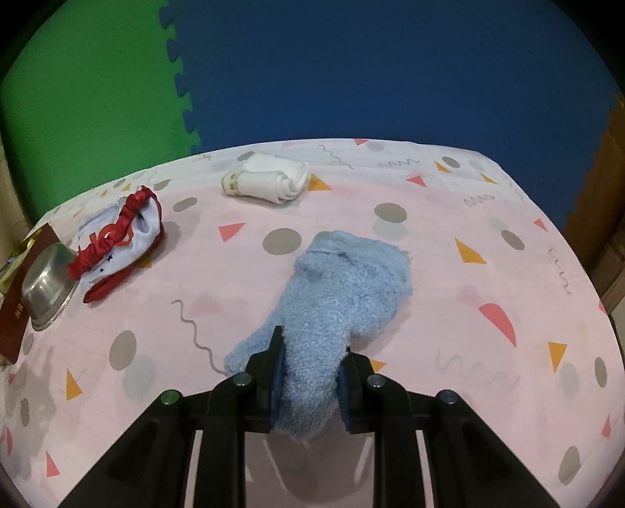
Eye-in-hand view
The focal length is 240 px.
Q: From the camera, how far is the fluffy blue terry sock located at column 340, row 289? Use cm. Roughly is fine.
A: around 10 centimeters
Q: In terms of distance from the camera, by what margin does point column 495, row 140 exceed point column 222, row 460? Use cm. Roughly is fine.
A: around 27 centimeters
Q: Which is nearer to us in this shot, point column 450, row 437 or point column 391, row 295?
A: point column 450, row 437
